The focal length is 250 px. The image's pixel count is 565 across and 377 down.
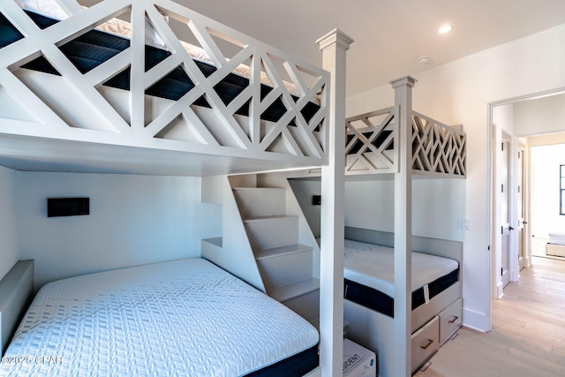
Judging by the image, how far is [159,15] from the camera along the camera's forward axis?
73cm

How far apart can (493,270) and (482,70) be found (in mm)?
2271

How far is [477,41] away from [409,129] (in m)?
1.42

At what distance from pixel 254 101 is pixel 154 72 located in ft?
1.09

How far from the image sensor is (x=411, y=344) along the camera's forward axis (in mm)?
1822

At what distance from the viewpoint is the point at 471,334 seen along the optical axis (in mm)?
2355

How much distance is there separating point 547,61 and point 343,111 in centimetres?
227

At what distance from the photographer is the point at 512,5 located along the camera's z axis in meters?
1.84

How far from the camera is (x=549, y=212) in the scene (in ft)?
19.1

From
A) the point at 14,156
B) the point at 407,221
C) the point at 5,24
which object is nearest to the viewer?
the point at 5,24

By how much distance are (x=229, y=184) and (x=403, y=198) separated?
49.1 inches

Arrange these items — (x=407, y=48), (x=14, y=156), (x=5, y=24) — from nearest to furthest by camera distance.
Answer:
(x=5, y=24) → (x=14, y=156) → (x=407, y=48)

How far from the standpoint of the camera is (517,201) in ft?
11.9

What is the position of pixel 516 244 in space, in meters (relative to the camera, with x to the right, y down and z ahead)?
(3.31, 0.79, 3.59)

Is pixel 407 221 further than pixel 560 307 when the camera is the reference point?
No

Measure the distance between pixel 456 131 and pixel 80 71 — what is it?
2.82m

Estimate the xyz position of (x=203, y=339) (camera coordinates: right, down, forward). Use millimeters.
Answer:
(-311, 593, 994)

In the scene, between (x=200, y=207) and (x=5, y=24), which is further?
(x=200, y=207)

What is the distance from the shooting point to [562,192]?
569cm

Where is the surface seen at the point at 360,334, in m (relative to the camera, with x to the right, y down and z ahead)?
(0.61, 1.14, 1.97)

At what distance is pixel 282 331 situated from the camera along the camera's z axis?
42.2 inches

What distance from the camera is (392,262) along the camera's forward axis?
2.34 m
